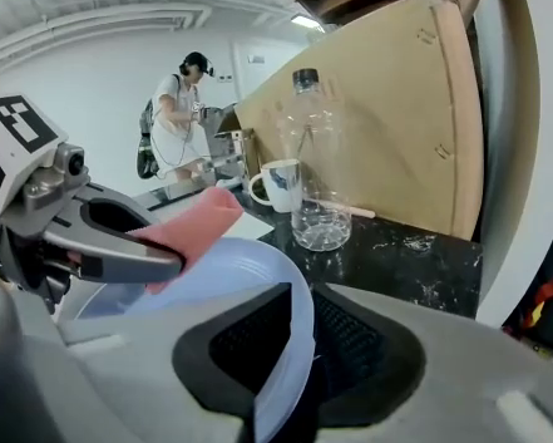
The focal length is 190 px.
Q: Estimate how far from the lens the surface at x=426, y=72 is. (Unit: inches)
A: roughly 4.6 inches
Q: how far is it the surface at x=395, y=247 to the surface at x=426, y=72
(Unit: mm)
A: roughly 211 millimeters
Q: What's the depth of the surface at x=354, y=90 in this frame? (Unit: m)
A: roughly 0.192 meters
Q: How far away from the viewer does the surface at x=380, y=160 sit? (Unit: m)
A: roughly 0.226 meters
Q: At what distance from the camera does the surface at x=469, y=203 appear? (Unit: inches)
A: roughly 6.9 inches
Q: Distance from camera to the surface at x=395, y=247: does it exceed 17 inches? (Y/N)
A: N
